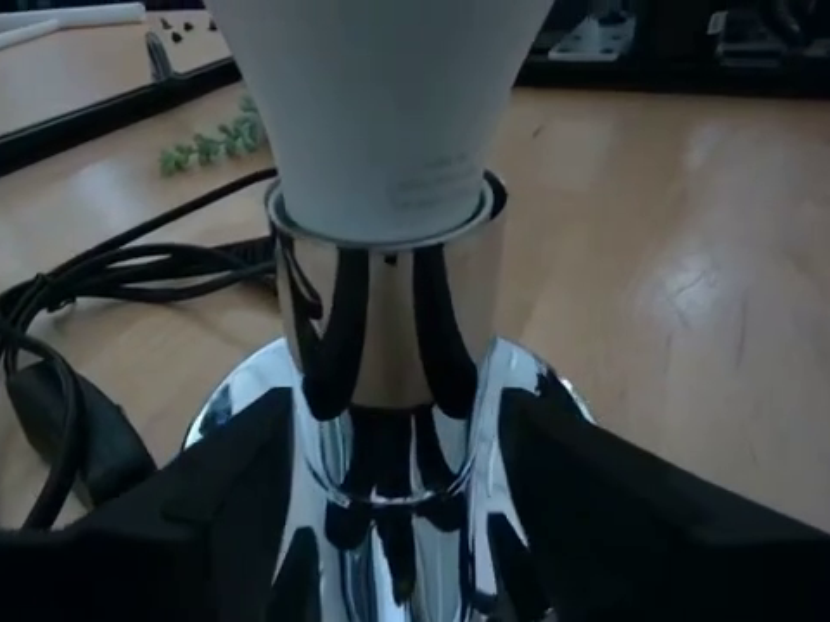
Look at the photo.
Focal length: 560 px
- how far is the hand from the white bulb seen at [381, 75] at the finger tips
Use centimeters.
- 6.5 centimeters
